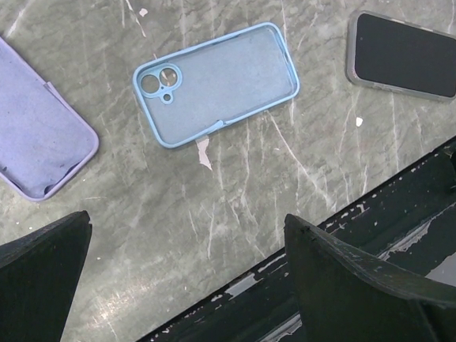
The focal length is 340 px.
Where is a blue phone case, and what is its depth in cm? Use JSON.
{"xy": [221, 80], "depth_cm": 31.5}
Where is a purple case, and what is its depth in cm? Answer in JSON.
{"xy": [3, 110], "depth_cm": 26.6}
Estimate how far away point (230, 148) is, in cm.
32.3
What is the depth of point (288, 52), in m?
0.327
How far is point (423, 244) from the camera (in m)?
0.380
